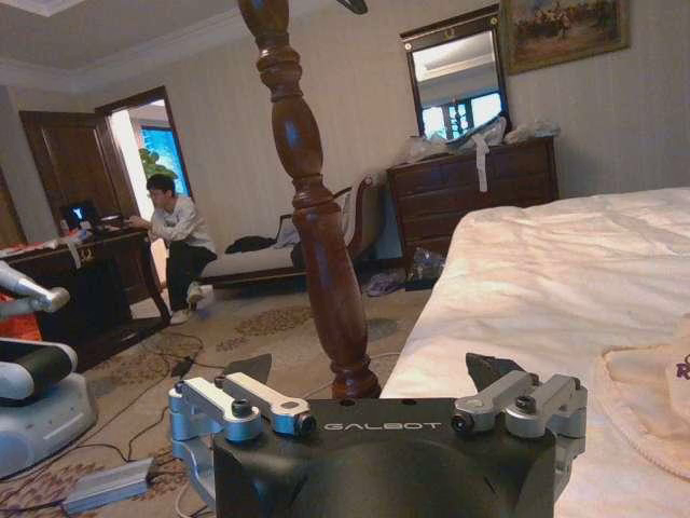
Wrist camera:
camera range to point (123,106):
431 cm
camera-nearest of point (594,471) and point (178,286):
point (594,471)
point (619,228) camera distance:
103 cm
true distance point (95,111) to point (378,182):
323 cm
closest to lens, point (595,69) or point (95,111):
point (595,69)
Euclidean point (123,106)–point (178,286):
222 cm
